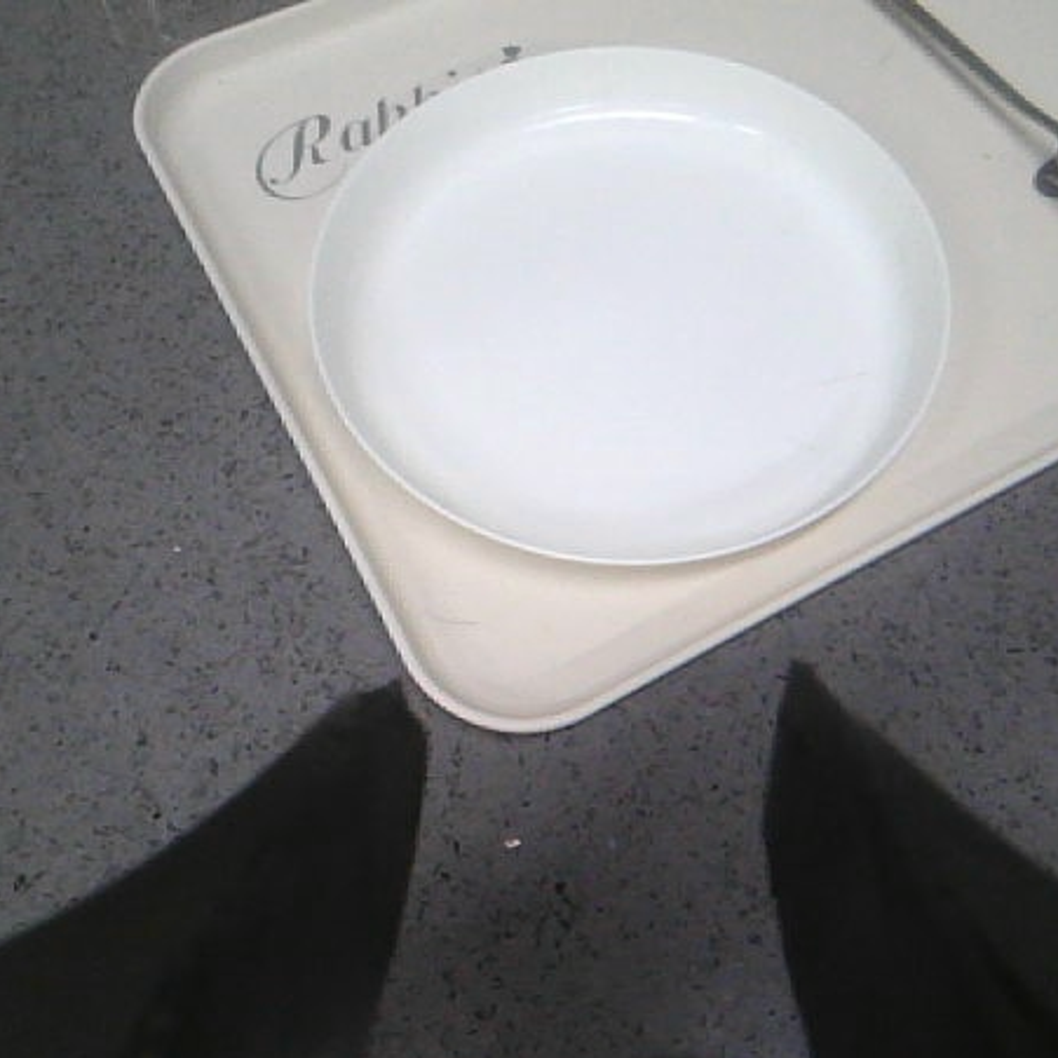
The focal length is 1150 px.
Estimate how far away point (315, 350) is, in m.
0.322
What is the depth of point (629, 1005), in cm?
26.5
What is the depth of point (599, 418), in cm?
33.3
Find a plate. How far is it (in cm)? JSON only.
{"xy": [632, 287], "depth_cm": 35.5}
